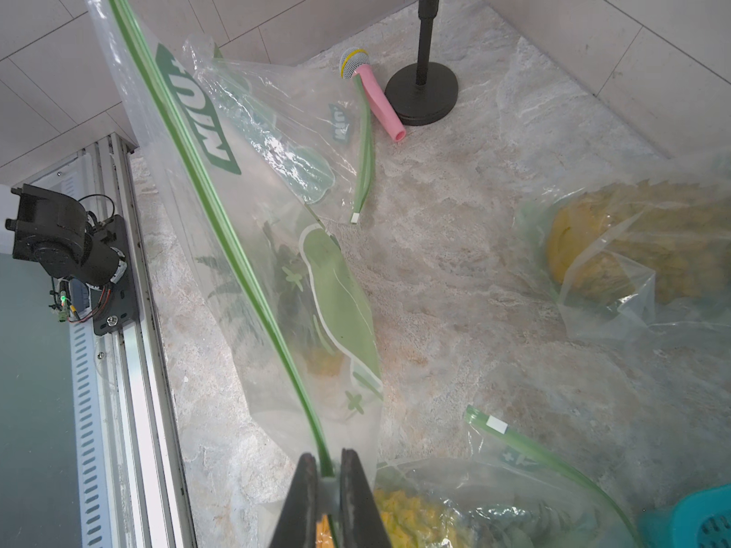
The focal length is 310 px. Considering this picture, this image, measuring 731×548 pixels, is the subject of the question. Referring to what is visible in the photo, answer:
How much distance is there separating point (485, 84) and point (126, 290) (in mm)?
648

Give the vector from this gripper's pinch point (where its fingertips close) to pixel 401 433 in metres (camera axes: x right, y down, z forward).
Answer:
(0.050, 0.115, 0.258)

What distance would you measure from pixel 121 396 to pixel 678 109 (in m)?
0.778

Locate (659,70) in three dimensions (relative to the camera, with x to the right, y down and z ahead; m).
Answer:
(0.333, -0.218, 0.417)

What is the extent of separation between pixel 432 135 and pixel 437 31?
0.740 feet

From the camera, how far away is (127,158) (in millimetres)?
580

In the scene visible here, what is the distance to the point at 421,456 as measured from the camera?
33.9 centimetres

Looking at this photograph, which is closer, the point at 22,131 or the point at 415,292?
the point at 415,292

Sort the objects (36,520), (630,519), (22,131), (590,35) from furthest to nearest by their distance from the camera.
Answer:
(22,131), (590,35), (36,520), (630,519)

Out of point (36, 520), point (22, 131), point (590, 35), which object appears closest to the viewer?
point (36, 520)

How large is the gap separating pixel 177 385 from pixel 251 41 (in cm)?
61.4

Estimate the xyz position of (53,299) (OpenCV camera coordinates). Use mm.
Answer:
(-526, 39, 452)

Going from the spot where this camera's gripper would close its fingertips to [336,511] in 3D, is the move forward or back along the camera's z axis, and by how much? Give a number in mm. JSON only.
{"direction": "back", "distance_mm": 18}

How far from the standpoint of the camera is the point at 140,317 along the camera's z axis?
431 millimetres

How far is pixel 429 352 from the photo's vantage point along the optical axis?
382mm

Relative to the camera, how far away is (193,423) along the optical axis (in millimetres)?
370

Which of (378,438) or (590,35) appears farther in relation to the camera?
(590,35)

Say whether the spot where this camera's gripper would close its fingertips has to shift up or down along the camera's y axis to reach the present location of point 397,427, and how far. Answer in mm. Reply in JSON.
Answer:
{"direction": "down", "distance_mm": 110}

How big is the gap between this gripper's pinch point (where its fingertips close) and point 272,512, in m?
0.322

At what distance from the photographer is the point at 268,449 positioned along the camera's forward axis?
35.2cm

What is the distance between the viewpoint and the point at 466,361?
375mm

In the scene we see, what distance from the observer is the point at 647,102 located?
17.28 inches

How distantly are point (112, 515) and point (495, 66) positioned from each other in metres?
0.819

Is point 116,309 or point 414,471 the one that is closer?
point 414,471

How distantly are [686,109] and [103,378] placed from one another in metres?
0.806

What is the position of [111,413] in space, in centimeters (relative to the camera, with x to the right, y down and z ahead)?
(-35.8, 18.3, 38.0)

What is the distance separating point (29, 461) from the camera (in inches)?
14.21
